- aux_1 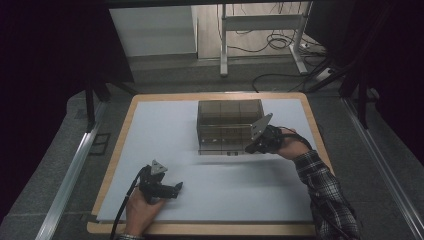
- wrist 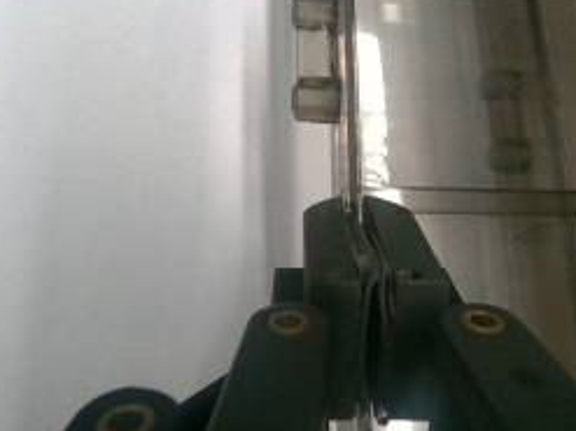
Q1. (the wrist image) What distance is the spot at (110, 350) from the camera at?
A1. The depth is 0.152 meters.

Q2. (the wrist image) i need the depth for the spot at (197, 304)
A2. The spot at (197, 304) sits about 0.157 meters away.

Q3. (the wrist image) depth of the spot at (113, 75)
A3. The depth is 0.177 meters.

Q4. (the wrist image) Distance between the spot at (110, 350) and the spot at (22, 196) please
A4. The distance is about 0.057 meters.

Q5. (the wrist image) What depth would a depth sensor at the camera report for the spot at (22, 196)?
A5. Its depth is about 0.164 meters.

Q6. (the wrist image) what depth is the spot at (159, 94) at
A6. The depth is 0.176 meters.

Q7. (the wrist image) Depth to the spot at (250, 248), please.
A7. Roughly 0.162 meters from the viewpoint.

